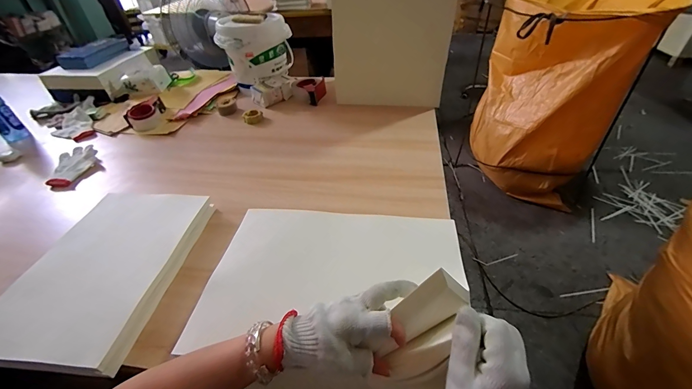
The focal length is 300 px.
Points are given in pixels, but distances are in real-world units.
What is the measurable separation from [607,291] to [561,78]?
100.7cm

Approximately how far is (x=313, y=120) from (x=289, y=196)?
371mm

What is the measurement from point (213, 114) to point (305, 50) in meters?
1.80

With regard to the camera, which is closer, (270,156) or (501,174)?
(270,156)

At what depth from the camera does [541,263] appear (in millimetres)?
1448

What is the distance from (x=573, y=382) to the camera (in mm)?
1085

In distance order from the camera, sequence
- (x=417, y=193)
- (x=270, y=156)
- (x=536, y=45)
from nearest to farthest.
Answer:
(x=417, y=193), (x=270, y=156), (x=536, y=45)

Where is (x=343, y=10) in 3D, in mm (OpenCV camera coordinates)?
(-8, -563, 926)

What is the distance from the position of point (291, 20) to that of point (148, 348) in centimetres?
243.0

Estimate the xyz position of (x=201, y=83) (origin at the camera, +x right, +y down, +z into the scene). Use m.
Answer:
(-0.589, -0.452, 1.238)

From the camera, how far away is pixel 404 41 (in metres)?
1.00

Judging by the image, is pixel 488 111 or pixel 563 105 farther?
pixel 488 111

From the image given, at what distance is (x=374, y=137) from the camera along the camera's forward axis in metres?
0.94

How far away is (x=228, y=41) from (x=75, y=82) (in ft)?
2.24

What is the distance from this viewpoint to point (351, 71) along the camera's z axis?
105.1cm

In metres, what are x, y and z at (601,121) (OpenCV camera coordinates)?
(1.207, -0.345, 1.430)

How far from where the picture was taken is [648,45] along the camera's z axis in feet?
4.07

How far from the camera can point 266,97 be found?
1104 millimetres

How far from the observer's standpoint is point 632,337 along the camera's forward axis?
88.5 centimetres

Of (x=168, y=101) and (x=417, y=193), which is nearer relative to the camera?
(x=417, y=193)

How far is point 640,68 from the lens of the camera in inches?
51.68

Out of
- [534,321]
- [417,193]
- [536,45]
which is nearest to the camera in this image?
[417,193]

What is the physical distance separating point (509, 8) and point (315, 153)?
4.624ft
